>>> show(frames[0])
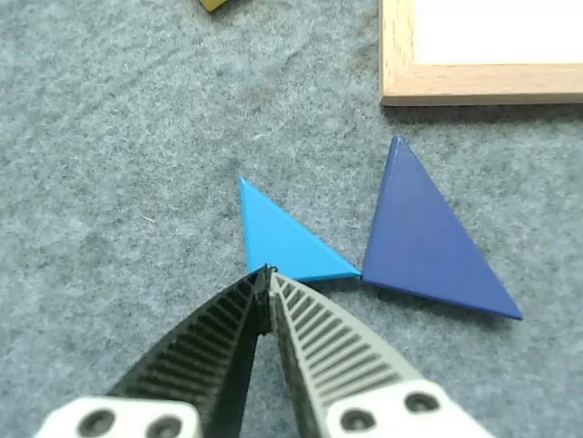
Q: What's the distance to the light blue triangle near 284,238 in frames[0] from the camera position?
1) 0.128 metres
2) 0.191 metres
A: 1) 0.128 metres
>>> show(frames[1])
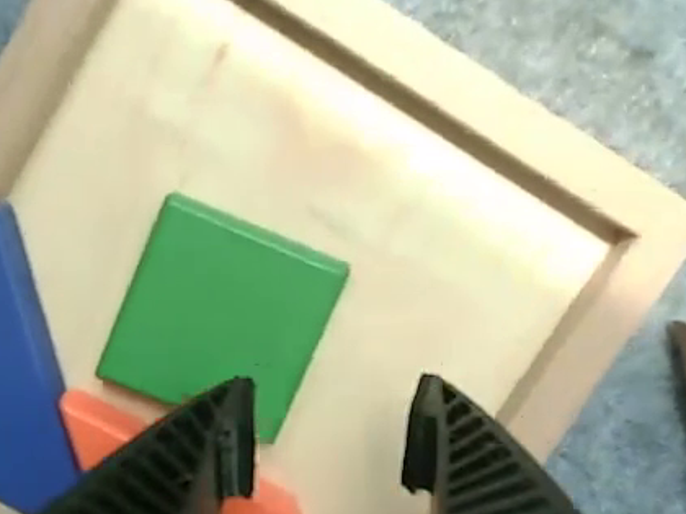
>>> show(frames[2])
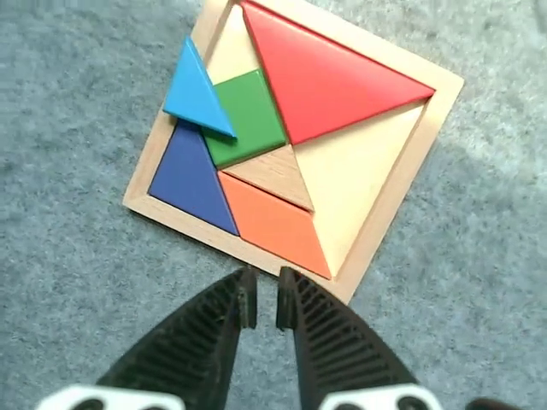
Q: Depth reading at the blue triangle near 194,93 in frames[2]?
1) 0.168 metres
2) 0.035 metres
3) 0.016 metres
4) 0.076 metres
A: 1) 0.168 metres
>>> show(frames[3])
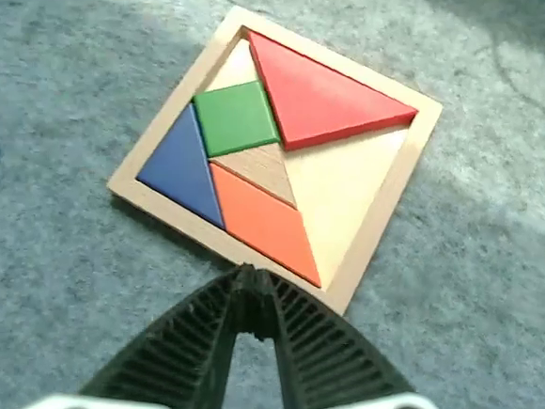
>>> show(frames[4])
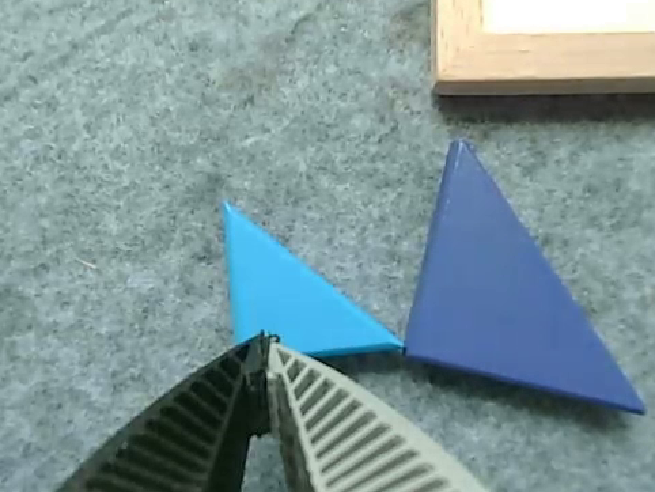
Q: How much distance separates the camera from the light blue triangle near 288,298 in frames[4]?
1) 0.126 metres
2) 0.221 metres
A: 1) 0.126 metres
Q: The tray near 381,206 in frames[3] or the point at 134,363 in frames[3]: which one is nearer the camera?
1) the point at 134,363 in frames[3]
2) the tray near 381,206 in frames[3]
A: 1) the point at 134,363 in frames[3]
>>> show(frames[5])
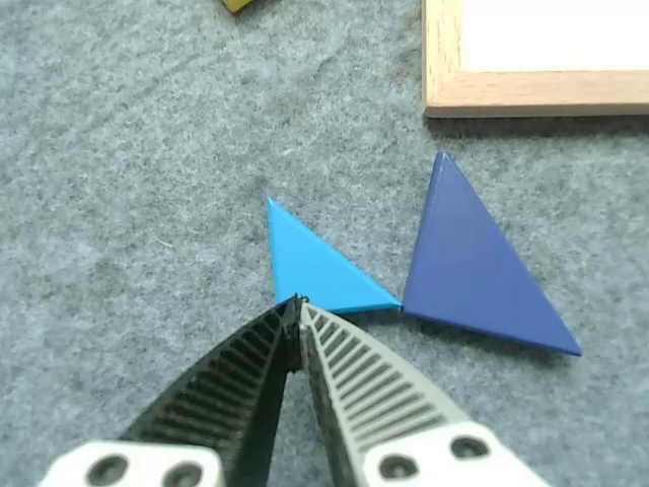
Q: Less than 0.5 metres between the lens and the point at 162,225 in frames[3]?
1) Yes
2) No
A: 1) Yes
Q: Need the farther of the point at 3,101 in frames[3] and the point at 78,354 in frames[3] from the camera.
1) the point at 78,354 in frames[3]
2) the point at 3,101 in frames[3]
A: 2) the point at 3,101 in frames[3]
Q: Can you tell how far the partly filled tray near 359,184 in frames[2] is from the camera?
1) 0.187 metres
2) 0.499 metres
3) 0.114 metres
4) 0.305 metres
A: 1) 0.187 metres
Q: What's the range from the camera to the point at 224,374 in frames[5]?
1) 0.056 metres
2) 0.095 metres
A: 2) 0.095 metres
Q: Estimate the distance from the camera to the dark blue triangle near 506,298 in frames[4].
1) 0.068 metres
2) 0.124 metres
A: 2) 0.124 metres
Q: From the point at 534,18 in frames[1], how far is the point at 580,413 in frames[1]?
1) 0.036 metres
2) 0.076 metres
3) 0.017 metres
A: 2) 0.076 metres
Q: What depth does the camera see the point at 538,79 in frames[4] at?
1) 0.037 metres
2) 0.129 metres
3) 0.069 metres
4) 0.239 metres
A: 2) 0.129 metres
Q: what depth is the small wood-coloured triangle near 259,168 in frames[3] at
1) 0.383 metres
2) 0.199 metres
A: 2) 0.199 metres
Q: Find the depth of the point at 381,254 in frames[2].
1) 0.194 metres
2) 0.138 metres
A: 1) 0.194 metres
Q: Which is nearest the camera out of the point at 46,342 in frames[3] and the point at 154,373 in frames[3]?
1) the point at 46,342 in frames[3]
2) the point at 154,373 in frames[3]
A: 2) the point at 154,373 in frames[3]
